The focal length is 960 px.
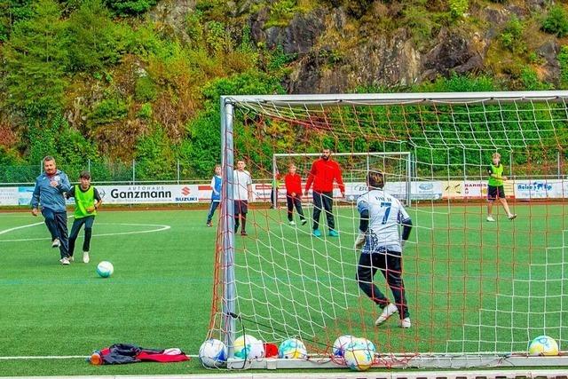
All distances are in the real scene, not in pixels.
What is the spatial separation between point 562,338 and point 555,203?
23111 mm

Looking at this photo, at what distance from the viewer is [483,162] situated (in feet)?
125

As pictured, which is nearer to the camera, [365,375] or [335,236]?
[365,375]

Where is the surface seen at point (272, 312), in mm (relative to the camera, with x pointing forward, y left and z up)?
(11016, 138, -1420)

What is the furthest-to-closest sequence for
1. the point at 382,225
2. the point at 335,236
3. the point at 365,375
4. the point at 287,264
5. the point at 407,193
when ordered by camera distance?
the point at 407,193 > the point at 335,236 > the point at 287,264 > the point at 382,225 > the point at 365,375

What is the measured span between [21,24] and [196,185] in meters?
15.7

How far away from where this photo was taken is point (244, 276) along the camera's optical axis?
14469 mm

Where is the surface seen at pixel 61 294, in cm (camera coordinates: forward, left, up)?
(1270, 295, -139)

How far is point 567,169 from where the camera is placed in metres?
36.0

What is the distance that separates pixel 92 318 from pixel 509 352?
4715mm

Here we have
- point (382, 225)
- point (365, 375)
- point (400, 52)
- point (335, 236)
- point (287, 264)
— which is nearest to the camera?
point (365, 375)

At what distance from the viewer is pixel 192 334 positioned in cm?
967

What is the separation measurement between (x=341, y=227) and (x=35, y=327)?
50.2ft

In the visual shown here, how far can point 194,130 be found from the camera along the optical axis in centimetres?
4469

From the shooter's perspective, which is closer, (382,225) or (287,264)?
(382,225)

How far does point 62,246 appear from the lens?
1645 cm

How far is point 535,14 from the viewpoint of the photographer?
165 ft

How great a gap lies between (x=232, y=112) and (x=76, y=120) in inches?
1548

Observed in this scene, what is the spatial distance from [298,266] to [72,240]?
4.07 m

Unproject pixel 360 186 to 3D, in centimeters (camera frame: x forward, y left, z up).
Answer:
(2953, -237, 8)

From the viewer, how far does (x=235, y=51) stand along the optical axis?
159ft

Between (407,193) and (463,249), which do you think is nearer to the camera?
(463,249)

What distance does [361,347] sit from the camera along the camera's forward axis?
8031 mm
